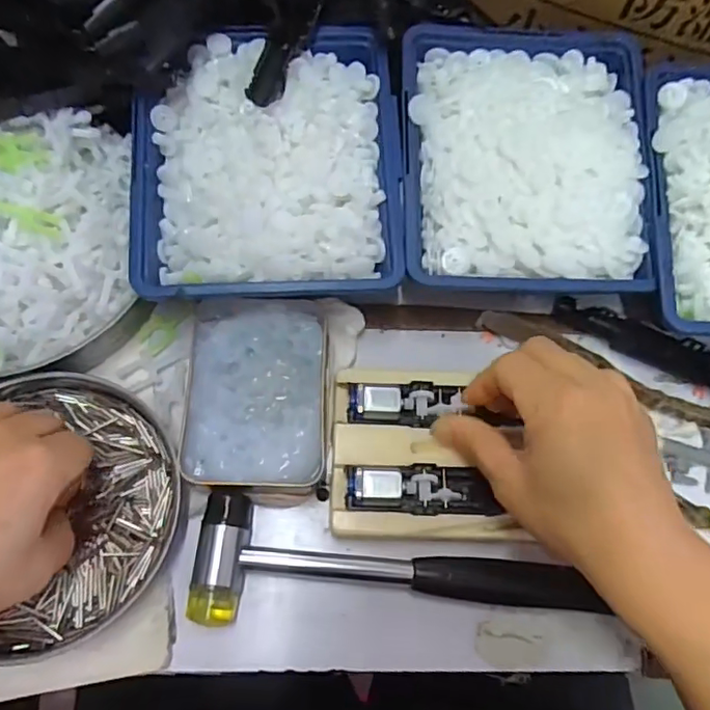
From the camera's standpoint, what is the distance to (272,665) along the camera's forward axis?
288mm

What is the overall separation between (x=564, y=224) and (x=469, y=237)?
0.051m

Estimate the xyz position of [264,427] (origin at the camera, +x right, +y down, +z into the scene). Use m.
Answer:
(-0.049, 0.039, 0.319)

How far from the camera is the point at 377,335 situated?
1.186 feet

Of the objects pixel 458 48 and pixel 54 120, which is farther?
pixel 458 48

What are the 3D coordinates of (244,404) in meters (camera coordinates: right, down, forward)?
(-0.063, 0.028, 0.334)

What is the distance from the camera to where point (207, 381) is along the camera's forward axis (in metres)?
0.318

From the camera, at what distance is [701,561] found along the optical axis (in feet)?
0.798

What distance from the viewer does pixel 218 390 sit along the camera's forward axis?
321 millimetres

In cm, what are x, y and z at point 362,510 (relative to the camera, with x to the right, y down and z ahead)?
(0.4, 7.8, 29.8)

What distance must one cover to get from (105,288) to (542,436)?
0.765 feet

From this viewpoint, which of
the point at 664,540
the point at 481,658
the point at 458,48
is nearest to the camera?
the point at 664,540

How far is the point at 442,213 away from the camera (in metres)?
0.329

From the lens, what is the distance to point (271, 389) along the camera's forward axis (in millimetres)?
342

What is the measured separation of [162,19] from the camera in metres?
0.309

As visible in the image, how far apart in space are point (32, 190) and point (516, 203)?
256 mm

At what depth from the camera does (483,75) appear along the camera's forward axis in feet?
1.156

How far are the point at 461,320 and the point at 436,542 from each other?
0.135 m

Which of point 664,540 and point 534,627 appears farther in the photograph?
point 534,627

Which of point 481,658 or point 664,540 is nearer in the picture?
point 664,540

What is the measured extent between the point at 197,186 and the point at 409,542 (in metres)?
0.222

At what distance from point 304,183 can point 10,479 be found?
7.85 inches

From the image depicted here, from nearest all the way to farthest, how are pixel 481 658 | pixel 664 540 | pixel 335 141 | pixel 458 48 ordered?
pixel 664 540 → pixel 481 658 → pixel 335 141 → pixel 458 48
